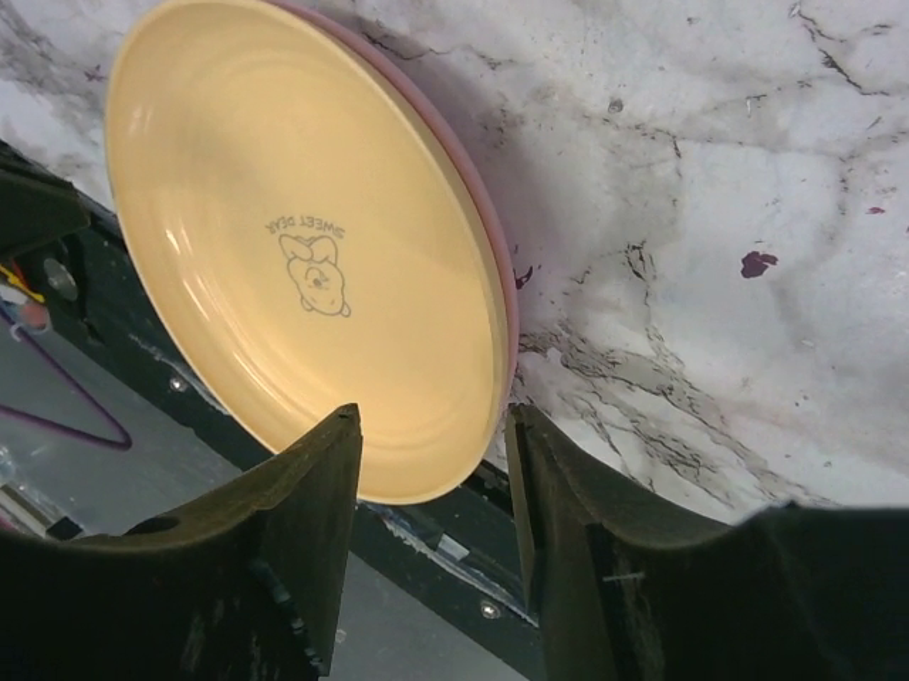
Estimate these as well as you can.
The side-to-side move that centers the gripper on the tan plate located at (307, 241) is 5.5 cm to the left.
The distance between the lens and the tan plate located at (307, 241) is 22.4 cm.
